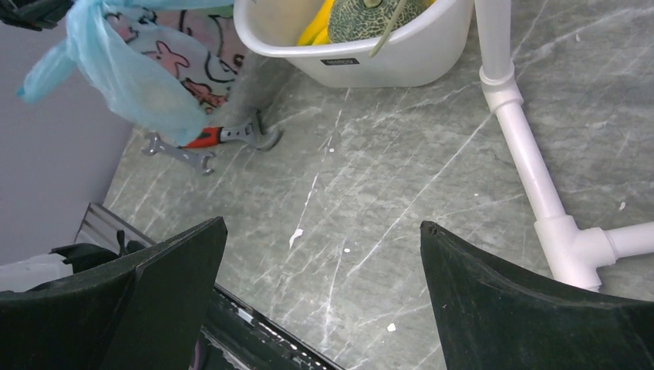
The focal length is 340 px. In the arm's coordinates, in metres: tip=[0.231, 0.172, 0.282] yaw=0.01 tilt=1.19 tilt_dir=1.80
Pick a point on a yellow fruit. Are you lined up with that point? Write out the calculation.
Yellow fruit: at (316, 26)
Spot straight below the gripper: (445, 254)
Error right in the image ≈ -0.145 m
Error up in the image ≈ 0.325 m
Image right, in the arm's axes = (cos(yaw), sin(yaw)) = (cos(0.01), sin(0.01)) = (1.000, 0.010)
Image up, in the arm's axes = (-sin(yaw), cos(yaw)) = (-0.010, 1.000)
Move = error right × image right + error up × image up = -0.145 × (1.000, 0.010) + 0.325 × (-0.010, 1.000) = (-0.148, 0.324) m
New position = tip + move = (0.231, 0.172) + (-0.148, 0.324) = (0.083, 0.496) m
Length of the move = √((-0.148)² + 0.324²) = 0.356 m
Lined up (within 0.02 m)? 0.356 ≥ 0.02, so no
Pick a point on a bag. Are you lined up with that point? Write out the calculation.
Bag: at (148, 98)
Spot straight below the gripper: (445, 254)
Error right in the image ≈ -0.273 m
Error up in the image ≈ 0.171 m
Image right, in the arm's axes = (cos(yaw), sin(yaw)) = (cos(0.01), sin(0.01)) = (1.000, 0.010)
Image up, in the arm's axes = (-sin(yaw), cos(yaw)) = (-0.010, 1.000)
Move = error right × image right + error up × image up = -0.273 × (1.000, 0.010) + 0.171 × (-0.010, 1.000) = (-0.275, 0.168) m
New position = tip + move = (0.231, 0.172) + (-0.275, 0.168) = (-0.044, 0.340) m
Length of the move = √((-0.275)² + 0.168²) = 0.322 m
Lined up (within 0.02 m)? 0.322 ≥ 0.02, so no
